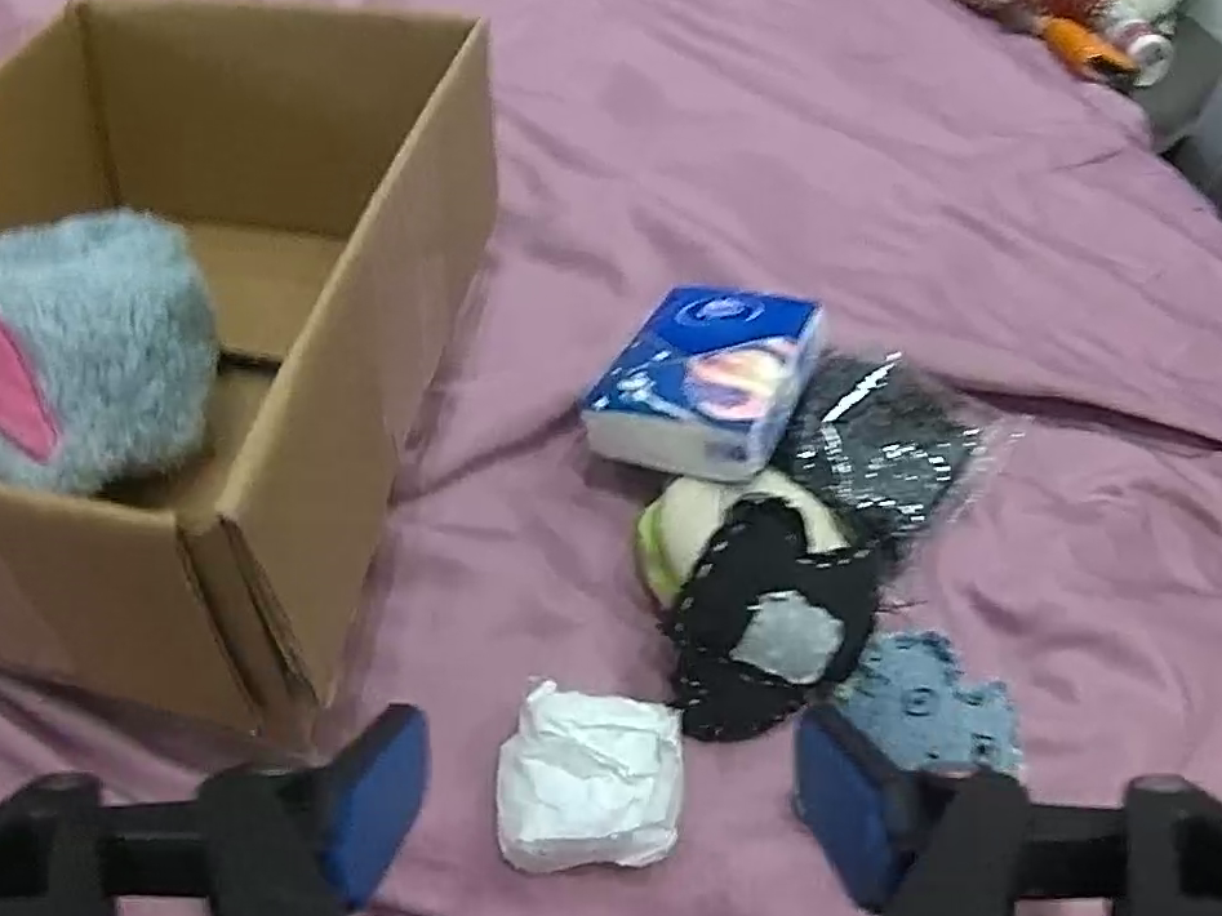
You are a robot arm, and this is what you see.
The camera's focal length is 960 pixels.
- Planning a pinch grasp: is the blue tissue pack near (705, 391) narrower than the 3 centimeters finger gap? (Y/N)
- N
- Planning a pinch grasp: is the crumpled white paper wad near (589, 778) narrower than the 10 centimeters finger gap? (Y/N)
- Y
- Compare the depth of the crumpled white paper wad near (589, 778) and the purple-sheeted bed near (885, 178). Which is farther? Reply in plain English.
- My answer is the purple-sheeted bed.
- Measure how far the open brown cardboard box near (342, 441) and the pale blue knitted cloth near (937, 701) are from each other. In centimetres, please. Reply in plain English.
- Looks like 17.1 centimeters.
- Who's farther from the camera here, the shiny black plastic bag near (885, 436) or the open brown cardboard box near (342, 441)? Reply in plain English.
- The farther one is the shiny black plastic bag.
